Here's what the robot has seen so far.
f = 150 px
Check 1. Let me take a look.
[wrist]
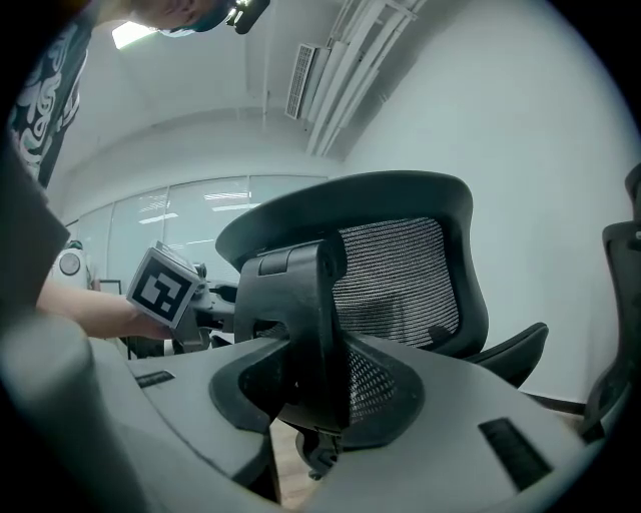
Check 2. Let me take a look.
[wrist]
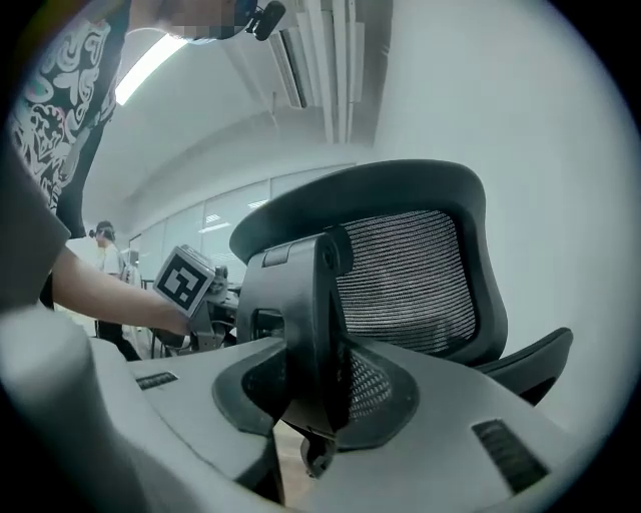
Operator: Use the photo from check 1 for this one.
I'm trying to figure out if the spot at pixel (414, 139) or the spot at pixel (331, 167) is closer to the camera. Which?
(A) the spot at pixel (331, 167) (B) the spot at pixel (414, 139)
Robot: B
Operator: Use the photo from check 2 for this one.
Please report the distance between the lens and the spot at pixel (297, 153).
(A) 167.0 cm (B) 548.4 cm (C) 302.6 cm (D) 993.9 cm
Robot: A
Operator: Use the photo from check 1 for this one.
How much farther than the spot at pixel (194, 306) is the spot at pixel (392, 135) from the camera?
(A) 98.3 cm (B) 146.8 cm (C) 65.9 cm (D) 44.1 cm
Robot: A
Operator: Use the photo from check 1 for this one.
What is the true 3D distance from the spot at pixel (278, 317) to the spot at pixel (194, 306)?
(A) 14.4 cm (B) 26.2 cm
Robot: A
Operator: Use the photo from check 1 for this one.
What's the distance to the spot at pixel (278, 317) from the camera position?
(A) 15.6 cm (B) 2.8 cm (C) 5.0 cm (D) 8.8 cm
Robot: D
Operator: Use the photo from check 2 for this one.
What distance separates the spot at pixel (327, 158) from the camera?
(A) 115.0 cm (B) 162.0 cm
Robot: B
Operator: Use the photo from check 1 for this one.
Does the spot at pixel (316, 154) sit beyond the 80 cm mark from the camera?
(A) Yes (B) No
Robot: A
